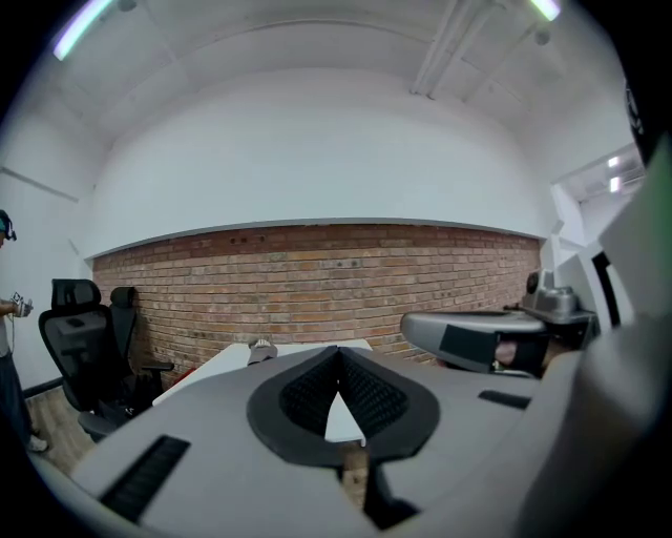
Q1. how far between pixel 187,274 and pixel 383,248
Answer in centimetres. Number only.
A1. 128.6

Q2. distance camera pixel 383,248
Answer in centimetres. Number only.
A2. 93.7

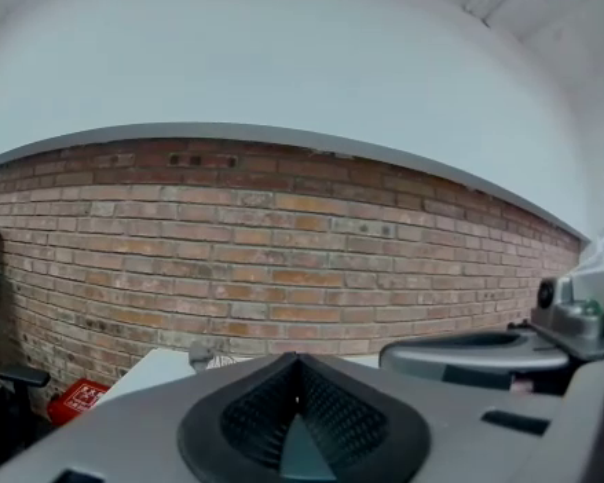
Q3. how far between pixel 267,138 and pixel 187,128
Answer in centimetres. Number only.
A3. 23.1

Q4. distance camera pixel 412,351
Answer in centimetres. Number only.
A4. 10.0

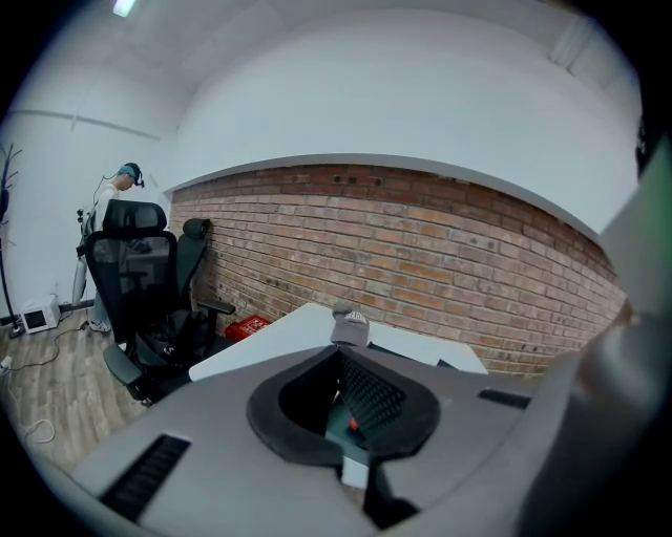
Q5. how far between pixel 216,328 and pixel 445,328
Answer in centimetres. Number only.
A5. 169.9

Q6. distance camera pixel 216,328
Answer in centimetres. Number only.
A6. 119.1

